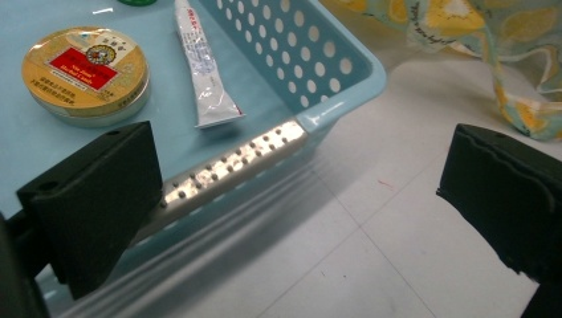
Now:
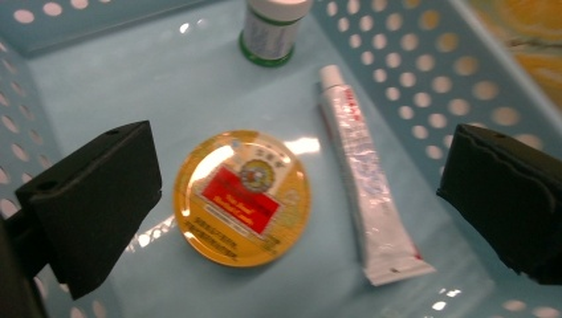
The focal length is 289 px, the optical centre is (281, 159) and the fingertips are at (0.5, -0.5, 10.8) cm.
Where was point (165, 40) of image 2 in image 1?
out of view
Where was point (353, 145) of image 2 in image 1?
[190, 43]
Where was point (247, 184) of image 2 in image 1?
[91, 59]
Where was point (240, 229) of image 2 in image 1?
[80, 86]
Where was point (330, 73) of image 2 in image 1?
[179, 1]
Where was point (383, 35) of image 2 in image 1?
out of view
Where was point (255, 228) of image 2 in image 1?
[93, 86]
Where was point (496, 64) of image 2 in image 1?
out of view
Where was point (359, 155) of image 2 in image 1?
[194, 49]
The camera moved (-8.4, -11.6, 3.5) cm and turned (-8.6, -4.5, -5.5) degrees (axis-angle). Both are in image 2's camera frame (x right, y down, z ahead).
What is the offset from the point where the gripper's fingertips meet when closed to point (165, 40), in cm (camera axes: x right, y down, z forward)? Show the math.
Match in image 1: out of view, so can't triangulate
Depth by eye ≈ 19.5 cm
Right of the camera = (x - centre x) × depth / focal length = (165 - 281) × 19.5 / 289 = -7.8 cm
Down from the camera = (y - centre y) × depth / focal length = (40 - 159) × 19.5 / 289 = -8.0 cm
Offset = (right, down, depth) - fingertips = (-7.8, -8.0, 19.5) - (0.5, -0.5, 10.8) = (-8.3, -7.5, 8.7) cm
Between the fingers? no
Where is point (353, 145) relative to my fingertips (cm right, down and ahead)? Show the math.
Match in image 1: (190, 43)
Lens distortion: small
Corrected for the turn = (190, 43) rotated by (8.6, 4.5, 5.5) degrees = (223, -16)
Shift in y = -16 - 145 = -161 px
Pixels from centre = -16 - 159 = -175 px
Depth = (focal length × move down - pixels from centre × move ahead) / shift = (289 × (-11.6) - (-175) × 3.5) / (-161) = (-3352.4 - (-612.5)) / (-161) = -2739.9 / (-161) = 17.0 cm
Right of the camera = (x - centre x) × depth / focal length = (353 - 281) × 17.0 / 289 = 4.2 cm
Down from the camera = (y - centre y) × depth / focal length = (145 - 159) × 17.0 / 289 = -0.8 cm
Offset = (right, down, depth) - fingertips = (4.2, -0.8, 17.0) - (0.5, -0.5, 10.8) = (3.7, -0.3, 6.2) cm
Between the fingers? no
